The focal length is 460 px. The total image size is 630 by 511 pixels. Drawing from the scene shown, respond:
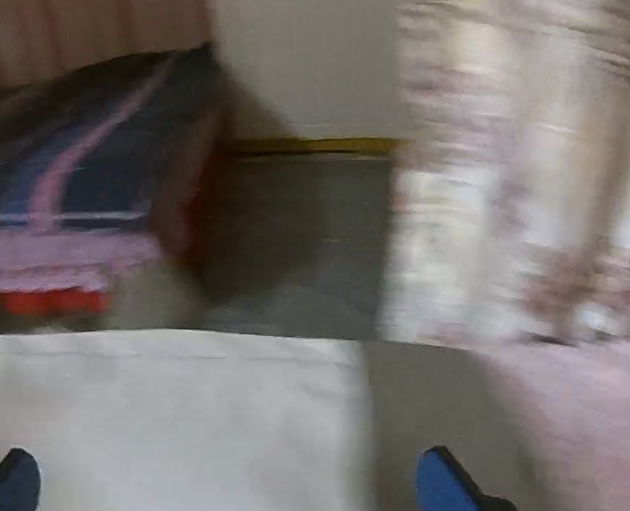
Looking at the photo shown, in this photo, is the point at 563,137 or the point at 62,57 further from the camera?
the point at 62,57

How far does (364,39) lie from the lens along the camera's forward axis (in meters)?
2.136

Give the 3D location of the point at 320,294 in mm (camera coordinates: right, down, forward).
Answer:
(19, 129, 1505)

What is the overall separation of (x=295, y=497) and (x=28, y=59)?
339.6 cm

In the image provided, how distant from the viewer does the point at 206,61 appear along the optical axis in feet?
7.176

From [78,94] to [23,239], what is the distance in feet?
3.623

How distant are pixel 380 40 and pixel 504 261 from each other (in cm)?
216.1

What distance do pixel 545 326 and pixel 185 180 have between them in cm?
121.5

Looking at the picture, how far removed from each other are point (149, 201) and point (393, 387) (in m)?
0.930

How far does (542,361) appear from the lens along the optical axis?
28.3 cm

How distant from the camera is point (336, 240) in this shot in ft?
5.807

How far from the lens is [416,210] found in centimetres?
35.0

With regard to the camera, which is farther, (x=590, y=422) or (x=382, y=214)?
(x=382, y=214)

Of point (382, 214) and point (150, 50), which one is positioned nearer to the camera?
point (382, 214)

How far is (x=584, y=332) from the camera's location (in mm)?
304

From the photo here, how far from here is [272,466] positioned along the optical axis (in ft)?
0.629

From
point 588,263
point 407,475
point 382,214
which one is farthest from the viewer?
point 382,214

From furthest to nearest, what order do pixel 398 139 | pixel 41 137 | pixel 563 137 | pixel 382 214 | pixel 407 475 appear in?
1. pixel 398 139
2. pixel 382 214
3. pixel 41 137
4. pixel 563 137
5. pixel 407 475

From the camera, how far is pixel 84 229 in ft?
3.384

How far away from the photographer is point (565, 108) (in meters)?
0.208

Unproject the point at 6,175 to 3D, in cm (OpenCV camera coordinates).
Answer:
(-87.0, -26.4, 109.3)

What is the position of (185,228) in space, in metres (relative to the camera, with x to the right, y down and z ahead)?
(-0.393, -0.086, 1.361)

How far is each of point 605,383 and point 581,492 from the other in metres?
0.093
